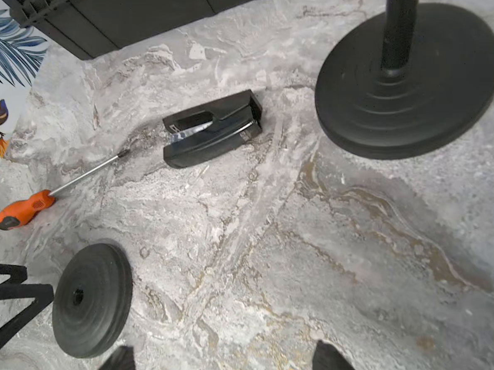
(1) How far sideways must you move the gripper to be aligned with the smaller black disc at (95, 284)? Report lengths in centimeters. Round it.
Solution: left 14 centimeters
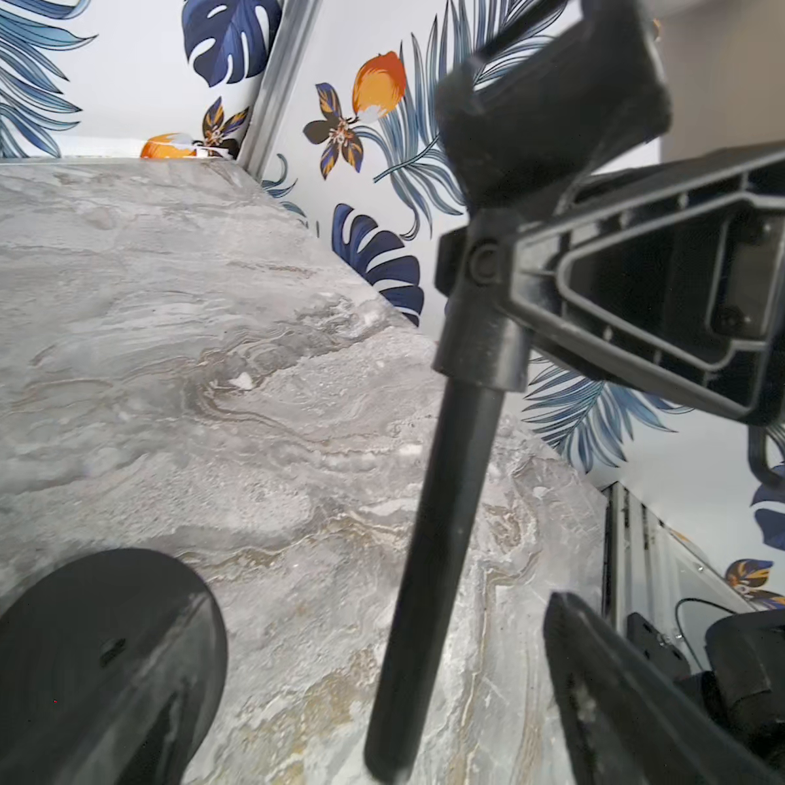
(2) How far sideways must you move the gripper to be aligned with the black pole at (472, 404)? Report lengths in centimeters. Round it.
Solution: right 2 centimeters
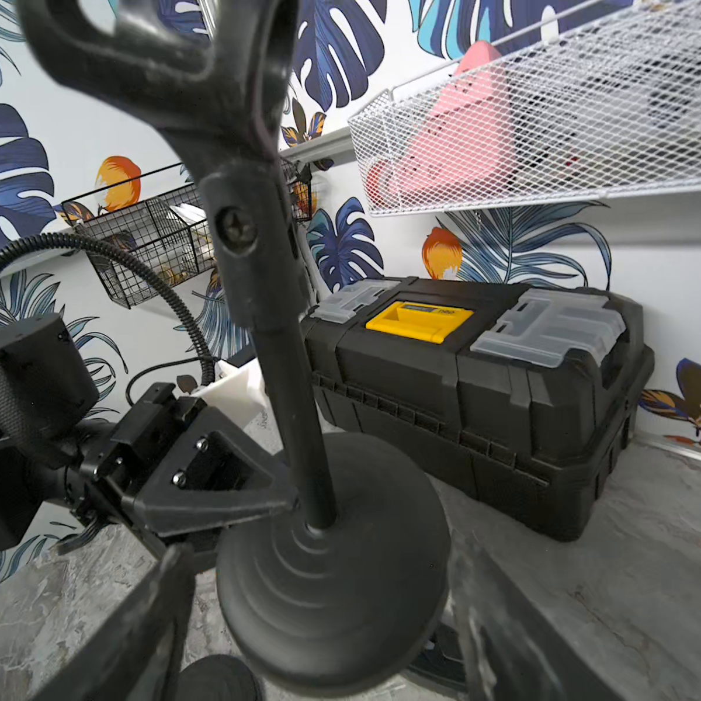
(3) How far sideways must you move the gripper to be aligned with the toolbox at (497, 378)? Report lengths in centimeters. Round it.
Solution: right 15 centimeters
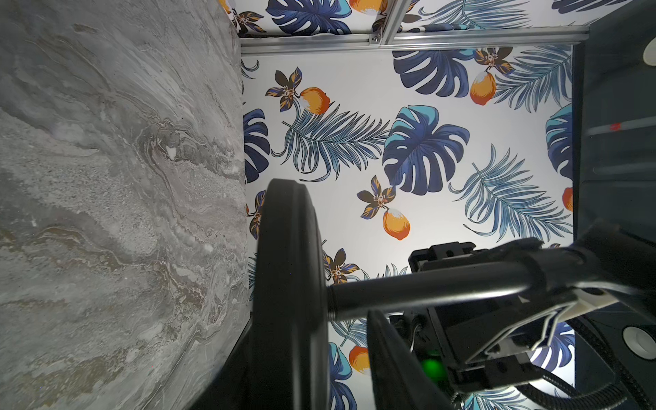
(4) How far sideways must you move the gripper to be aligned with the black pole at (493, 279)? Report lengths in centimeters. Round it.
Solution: right 9 centimeters
